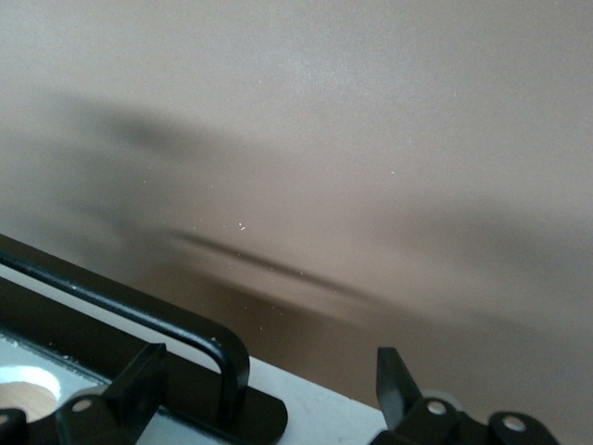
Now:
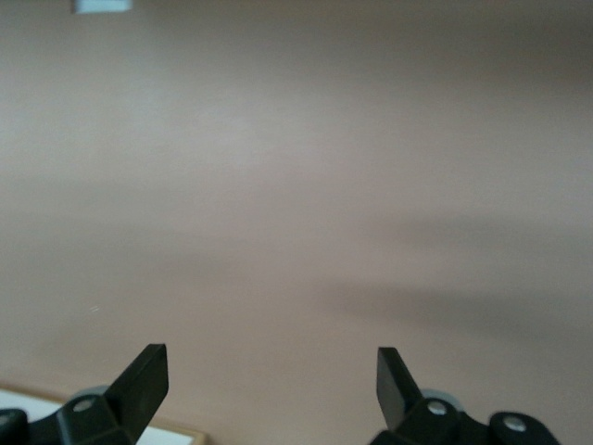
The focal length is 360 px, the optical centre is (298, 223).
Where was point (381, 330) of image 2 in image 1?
out of view
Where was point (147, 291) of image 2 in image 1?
[332, 210]
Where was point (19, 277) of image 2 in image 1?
[119, 167]
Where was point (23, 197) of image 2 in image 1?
[137, 32]
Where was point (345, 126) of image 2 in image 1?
out of view
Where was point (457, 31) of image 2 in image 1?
out of view
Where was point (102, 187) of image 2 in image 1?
[279, 16]
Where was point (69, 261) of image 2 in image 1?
[202, 148]
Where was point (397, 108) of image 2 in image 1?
out of view
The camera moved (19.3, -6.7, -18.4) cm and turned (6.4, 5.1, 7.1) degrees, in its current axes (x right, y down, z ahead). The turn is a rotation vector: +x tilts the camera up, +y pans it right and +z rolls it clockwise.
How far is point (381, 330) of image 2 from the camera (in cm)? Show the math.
In image 1: out of view, so can't triangulate
Depth ~ 40.3 cm
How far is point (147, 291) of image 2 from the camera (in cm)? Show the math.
In image 1: (332, 210)
Lens distortion: small
With the camera's turn undone = (332, 210) rotated by (-6.4, -5.1, -7.1) degrees = (301, 248)
Parallax in x = 301 - 147 = 154 px
Pixels from centre = 301 - 298 = 3 px
Depth = (focal length * move right - pixels from centre * move ahead) / parallax = (360 * 19.3 - 3 * (-18.4)) / 154 = (6948 - (-55.2)) / 154 = 7003.2 / 154 = 45.5 cm
